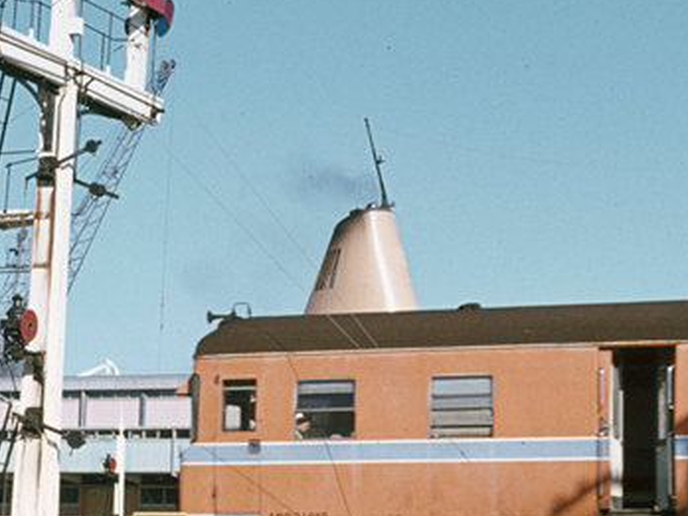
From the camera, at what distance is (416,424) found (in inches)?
834

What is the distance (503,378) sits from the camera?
20.9m

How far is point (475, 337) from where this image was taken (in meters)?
21.1

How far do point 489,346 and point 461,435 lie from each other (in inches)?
49.8

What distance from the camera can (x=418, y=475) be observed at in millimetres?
21055

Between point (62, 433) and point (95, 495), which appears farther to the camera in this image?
point (95, 495)

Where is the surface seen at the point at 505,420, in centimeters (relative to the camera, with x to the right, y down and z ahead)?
(217, 218, 2079)

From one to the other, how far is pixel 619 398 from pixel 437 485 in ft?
8.95

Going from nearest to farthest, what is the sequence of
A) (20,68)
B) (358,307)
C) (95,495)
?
(20,68) < (358,307) < (95,495)

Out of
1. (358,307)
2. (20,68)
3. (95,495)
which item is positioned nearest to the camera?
(20,68)

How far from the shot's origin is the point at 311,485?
21571 mm

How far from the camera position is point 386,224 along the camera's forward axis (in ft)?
84.6

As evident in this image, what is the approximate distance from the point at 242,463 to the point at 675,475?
6086 mm

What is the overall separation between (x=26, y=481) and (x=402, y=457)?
505 cm

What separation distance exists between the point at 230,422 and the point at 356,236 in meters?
4.55

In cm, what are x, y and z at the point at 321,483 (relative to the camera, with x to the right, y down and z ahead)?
(-31, 313, 2152)

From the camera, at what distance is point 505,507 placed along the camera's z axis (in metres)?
20.7

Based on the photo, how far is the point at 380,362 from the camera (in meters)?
21.5

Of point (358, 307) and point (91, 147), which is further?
point (358, 307)

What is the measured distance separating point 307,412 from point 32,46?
20.8 ft

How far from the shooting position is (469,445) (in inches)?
821

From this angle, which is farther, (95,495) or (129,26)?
(95,495)

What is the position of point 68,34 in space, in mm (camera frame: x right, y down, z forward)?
(-3539, -2869, 20083)
